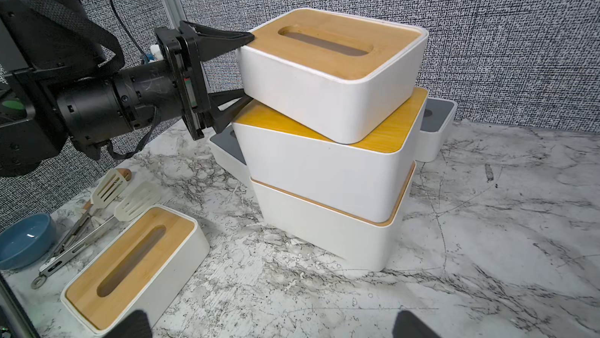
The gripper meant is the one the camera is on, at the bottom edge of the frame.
pre-approach gripper alignment for the bamboo-lidded white tissue box located at (328, 67) (inches): right by 2 / up by 3
fingertip advance needed to reach the yellow-orange lid located at (384, 140) (inches): 7
finger alignment to the yellow-orange lid located at (384, 140) (inches): right by 4 / up by 1
